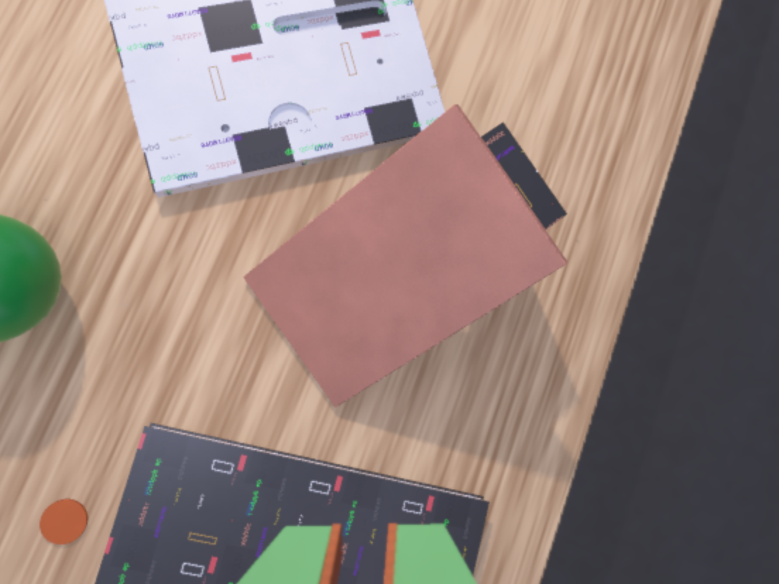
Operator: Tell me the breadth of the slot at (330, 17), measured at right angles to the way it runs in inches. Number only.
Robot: 0.5
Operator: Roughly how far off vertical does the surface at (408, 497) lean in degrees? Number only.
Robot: 90
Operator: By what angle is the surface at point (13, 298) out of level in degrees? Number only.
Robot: 51
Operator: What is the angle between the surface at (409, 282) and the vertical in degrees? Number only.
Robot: 54
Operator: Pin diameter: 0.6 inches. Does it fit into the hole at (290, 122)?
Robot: yes
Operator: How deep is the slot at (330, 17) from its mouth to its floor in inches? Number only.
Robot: 0.3
